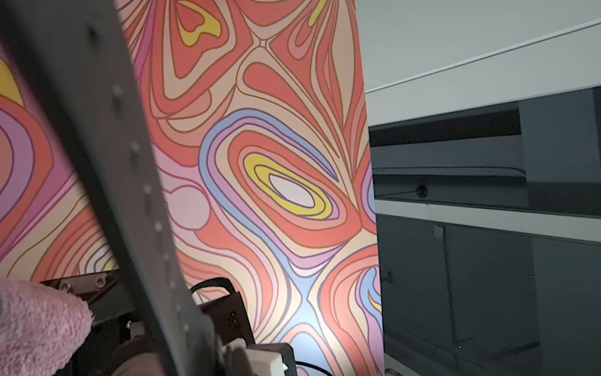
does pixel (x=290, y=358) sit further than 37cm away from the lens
No
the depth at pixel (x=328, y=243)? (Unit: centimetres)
92.8cm
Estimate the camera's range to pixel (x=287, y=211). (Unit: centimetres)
87.3cm
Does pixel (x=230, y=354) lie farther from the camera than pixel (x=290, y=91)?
No
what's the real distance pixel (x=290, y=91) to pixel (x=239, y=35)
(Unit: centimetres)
16.2cm
